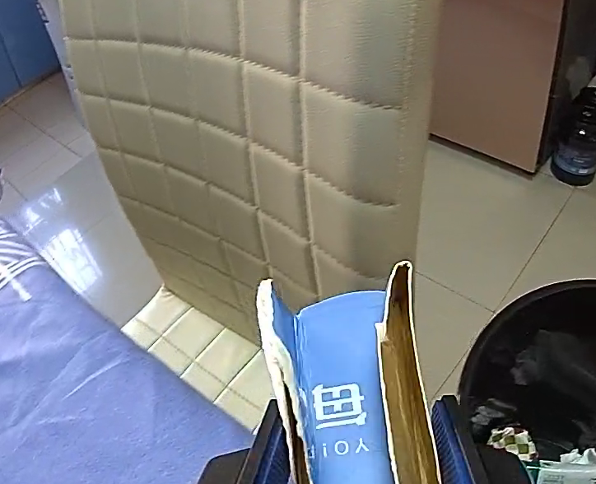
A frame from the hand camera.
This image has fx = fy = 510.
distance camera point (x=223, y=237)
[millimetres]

Around 483 mm.

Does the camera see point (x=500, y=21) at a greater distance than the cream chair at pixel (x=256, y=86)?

Yep.

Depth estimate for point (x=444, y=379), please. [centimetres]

Somewhere near 103.0 cm.

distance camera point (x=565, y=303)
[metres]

0.334 m, roughly.

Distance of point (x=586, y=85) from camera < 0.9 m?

Nope.

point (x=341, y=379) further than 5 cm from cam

Yep.

